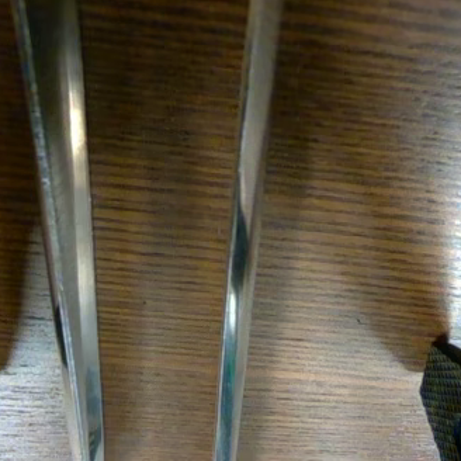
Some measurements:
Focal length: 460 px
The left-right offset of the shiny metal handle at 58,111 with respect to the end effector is 2 cm left.
